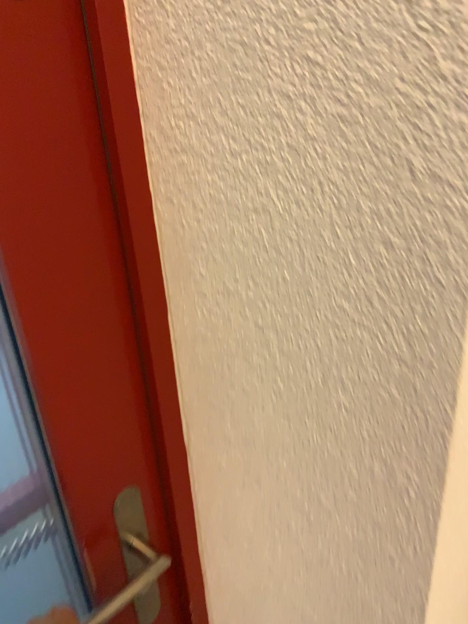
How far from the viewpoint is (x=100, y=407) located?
21.9 inches

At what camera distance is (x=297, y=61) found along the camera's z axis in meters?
0.34

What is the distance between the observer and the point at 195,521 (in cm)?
66

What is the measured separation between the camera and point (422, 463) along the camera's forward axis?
15.5 inches

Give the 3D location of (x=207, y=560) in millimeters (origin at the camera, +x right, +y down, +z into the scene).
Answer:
(-34, 339, 696)

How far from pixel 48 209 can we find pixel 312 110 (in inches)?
9.5

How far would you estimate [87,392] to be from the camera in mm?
538

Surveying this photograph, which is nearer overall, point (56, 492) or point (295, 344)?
point (295, 344)

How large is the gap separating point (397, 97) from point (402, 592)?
39cm

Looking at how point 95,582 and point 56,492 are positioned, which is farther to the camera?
point 95,582

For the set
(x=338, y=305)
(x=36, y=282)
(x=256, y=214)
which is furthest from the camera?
(x=36, y=282)

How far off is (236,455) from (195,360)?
0.37 ft

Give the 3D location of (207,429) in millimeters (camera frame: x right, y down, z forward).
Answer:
(-30, 142, 601)

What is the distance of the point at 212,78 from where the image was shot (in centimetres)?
40

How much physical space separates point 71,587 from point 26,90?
522mm

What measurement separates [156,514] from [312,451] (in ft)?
0.91

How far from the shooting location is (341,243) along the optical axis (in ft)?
1.24

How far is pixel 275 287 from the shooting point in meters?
0.43

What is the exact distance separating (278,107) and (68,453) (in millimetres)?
377

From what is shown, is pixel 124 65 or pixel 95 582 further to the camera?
pixel 95 582

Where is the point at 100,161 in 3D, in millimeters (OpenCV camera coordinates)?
(-124, -134, 487)

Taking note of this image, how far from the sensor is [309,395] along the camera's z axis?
0.44 metres

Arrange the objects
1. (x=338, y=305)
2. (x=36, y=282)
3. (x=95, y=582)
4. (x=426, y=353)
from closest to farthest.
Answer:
(x=426, y=353), (x=338, y=305), (x=36, y=282), (x=95, y=582)
